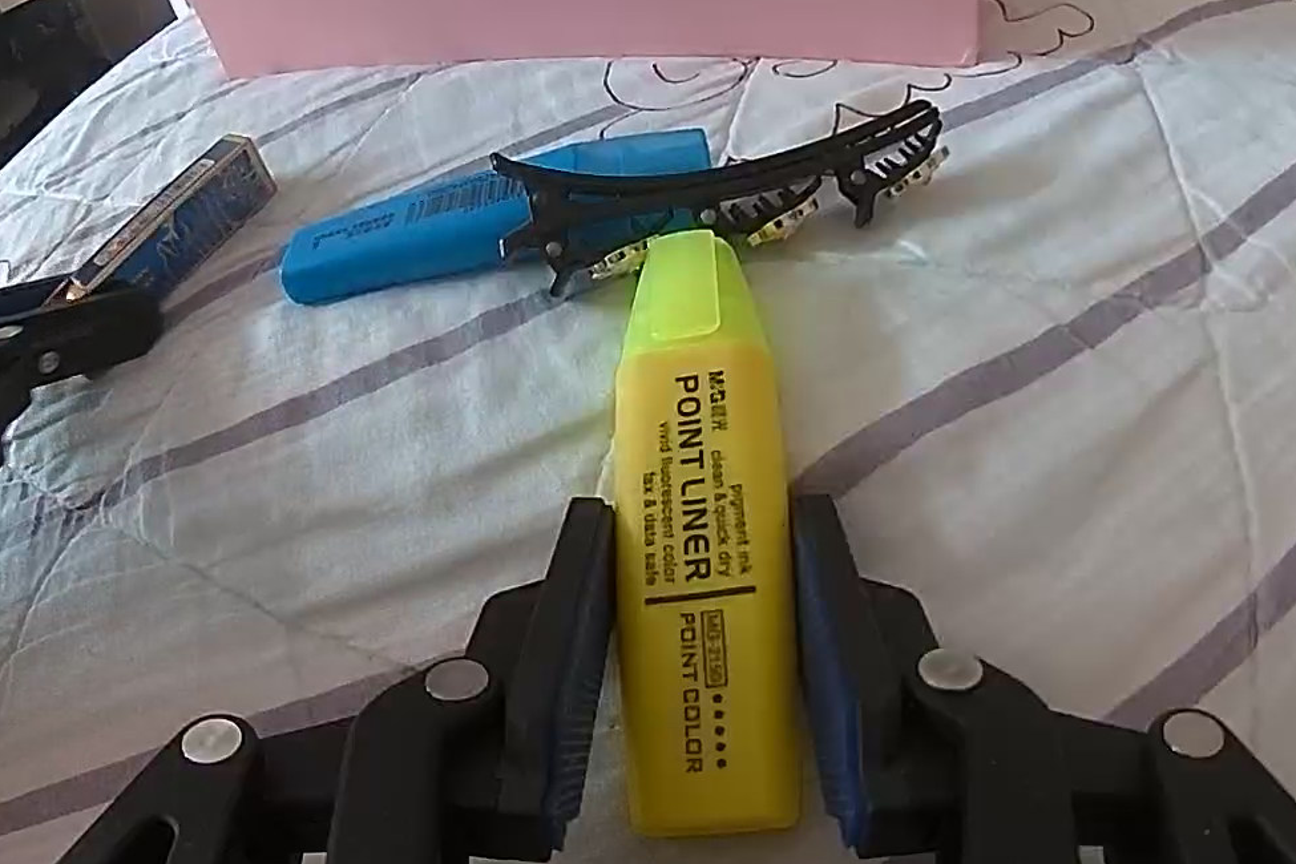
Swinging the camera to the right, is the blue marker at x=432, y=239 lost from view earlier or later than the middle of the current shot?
Earlier.
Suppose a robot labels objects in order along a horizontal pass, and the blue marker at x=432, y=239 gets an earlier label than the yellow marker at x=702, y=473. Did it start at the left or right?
Left.
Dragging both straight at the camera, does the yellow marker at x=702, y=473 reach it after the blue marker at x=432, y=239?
No.
